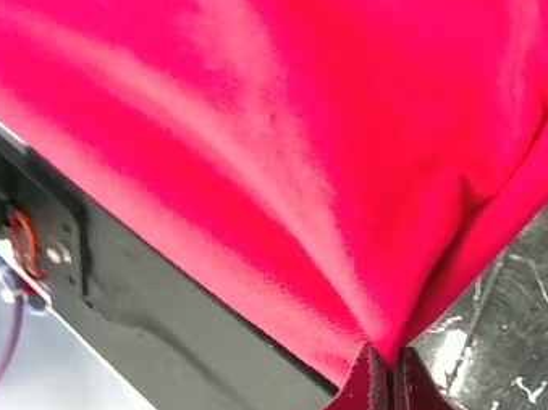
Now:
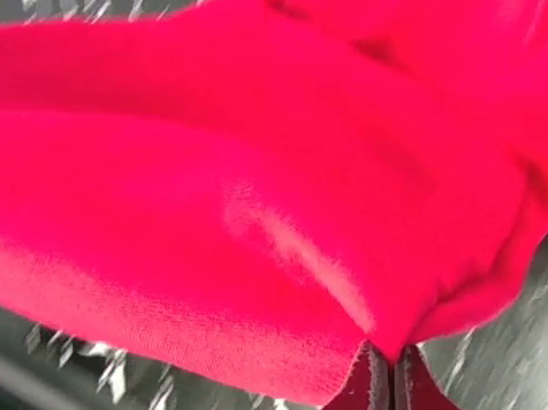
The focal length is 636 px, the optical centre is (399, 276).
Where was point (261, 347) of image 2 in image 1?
moved
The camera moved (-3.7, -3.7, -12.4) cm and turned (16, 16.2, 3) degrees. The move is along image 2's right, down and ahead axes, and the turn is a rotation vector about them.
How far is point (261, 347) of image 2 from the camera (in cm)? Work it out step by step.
Match in image 1: it moved, so can't triangulate
Estimated depth ≈ 15.3 cm
